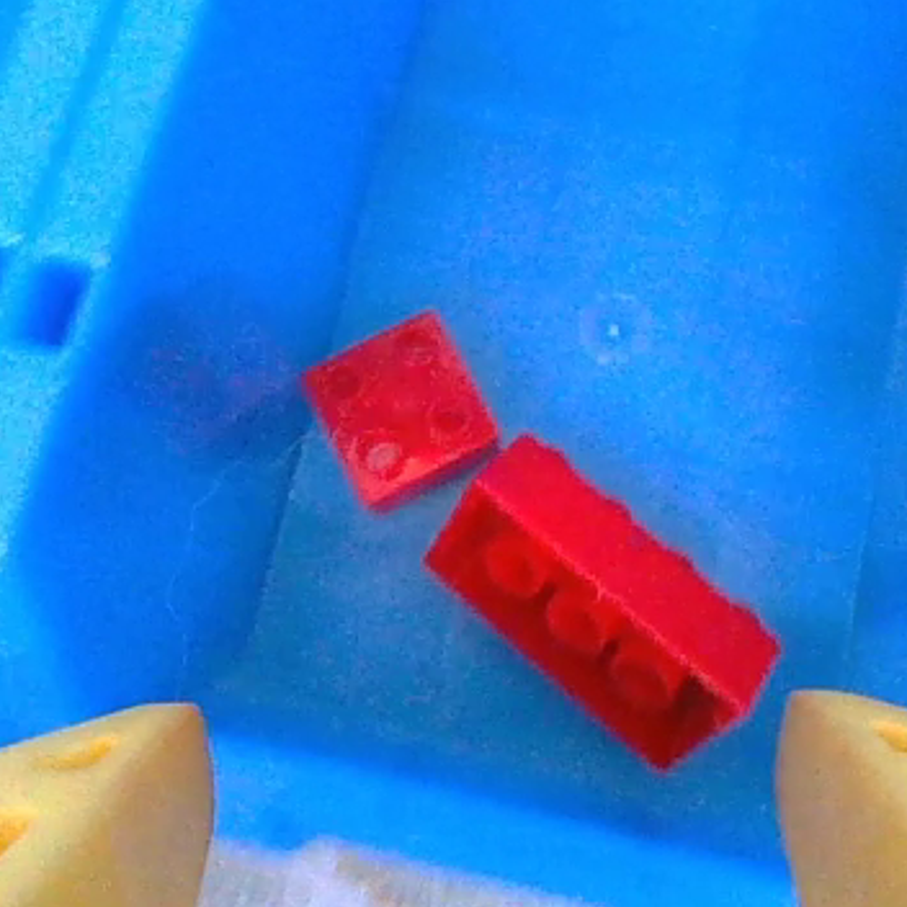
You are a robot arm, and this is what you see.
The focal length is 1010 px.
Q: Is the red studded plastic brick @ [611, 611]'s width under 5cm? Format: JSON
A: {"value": true}
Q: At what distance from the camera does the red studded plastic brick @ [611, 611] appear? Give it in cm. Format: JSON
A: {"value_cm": 19.4}
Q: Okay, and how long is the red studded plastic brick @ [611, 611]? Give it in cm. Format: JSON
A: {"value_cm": 6.5}
